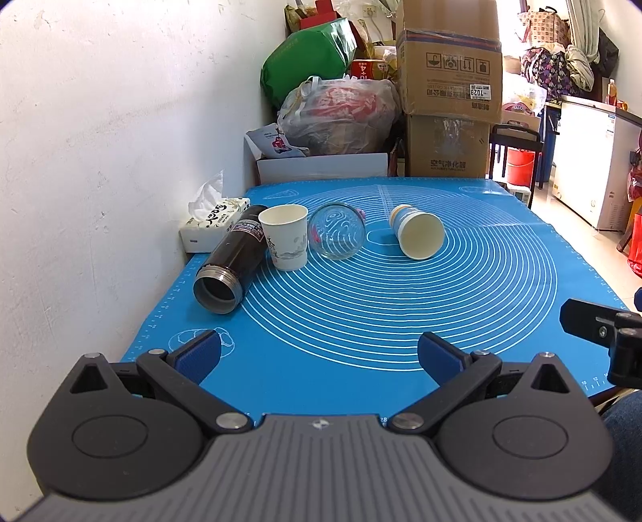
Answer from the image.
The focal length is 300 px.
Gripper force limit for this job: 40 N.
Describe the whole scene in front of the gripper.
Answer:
A table covered by a blue mat with white concentric circles holds a dark flask, two paper cups and a clear glass. A pack of tissues sits by the white wall, with cardboard boxes and plastic bags piled at the back. Beyond the table, more household items and a white cabinet-like unit can be seen.
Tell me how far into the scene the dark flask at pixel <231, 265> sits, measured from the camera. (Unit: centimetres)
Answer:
32.8
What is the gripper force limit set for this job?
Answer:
The gripper force limit is 40 N.
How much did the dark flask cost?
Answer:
The photo can't tell us what the flask cost.
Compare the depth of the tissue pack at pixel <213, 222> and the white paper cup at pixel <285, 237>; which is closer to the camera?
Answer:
white paper cup
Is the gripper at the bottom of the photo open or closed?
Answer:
The gripper is open, with a wide gap between its two fingers.
